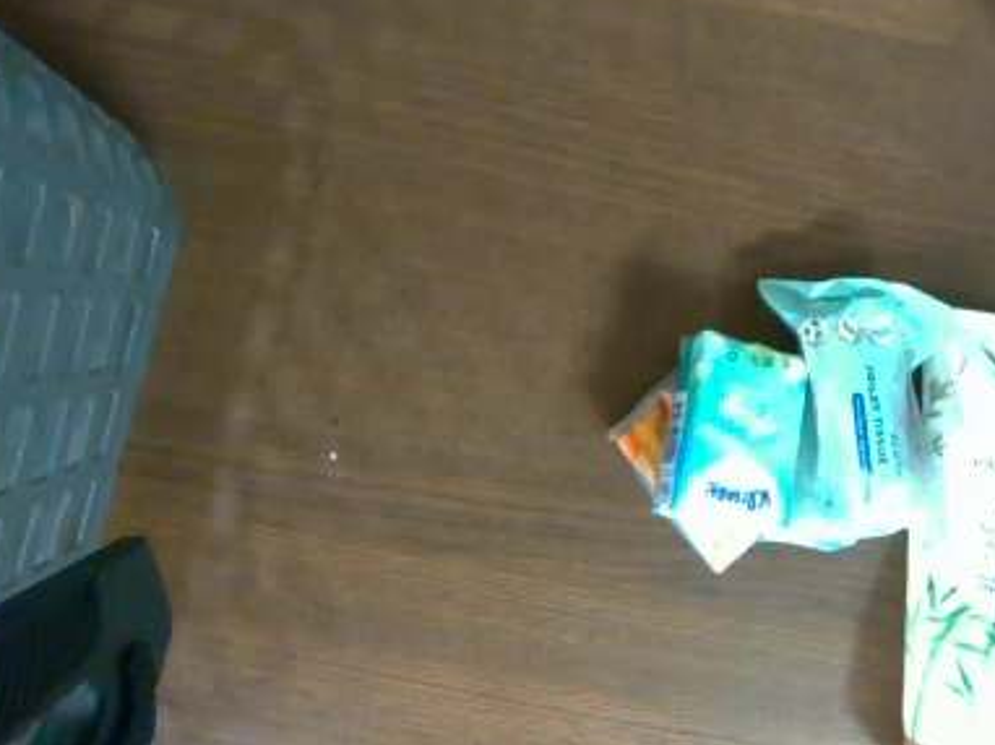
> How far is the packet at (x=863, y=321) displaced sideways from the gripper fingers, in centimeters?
right: 11.5
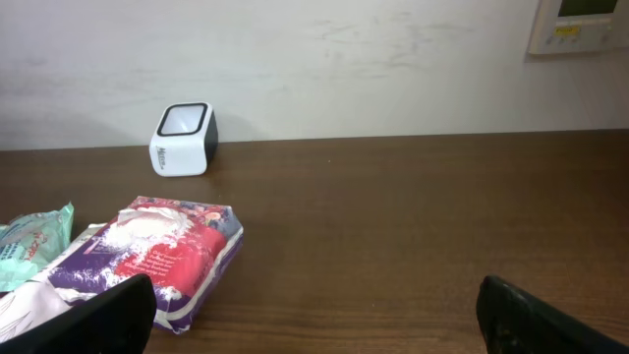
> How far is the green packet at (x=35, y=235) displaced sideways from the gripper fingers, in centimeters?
left: 29.8
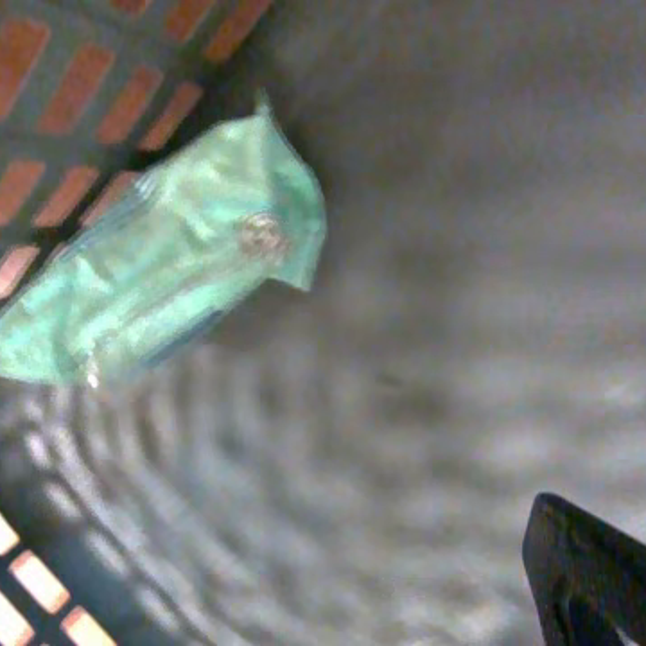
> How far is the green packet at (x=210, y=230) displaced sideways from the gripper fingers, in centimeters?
left: 1.4
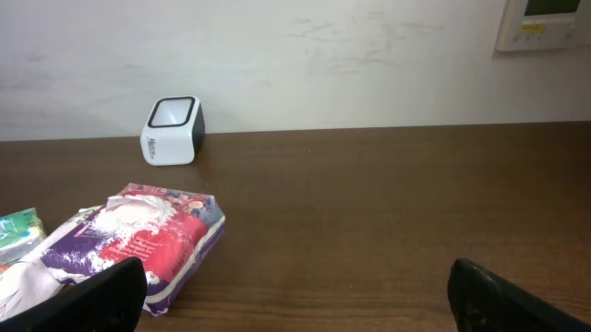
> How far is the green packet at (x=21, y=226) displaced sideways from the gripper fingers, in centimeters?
left: 29.9
